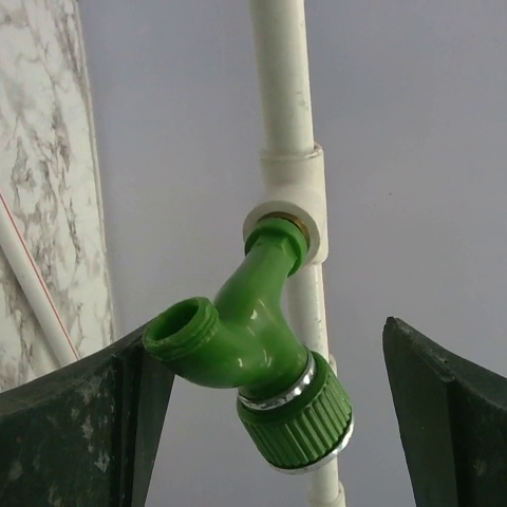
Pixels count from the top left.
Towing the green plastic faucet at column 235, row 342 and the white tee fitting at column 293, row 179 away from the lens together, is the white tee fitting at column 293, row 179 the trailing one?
no

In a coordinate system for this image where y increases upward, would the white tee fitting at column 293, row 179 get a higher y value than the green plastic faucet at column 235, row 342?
yes

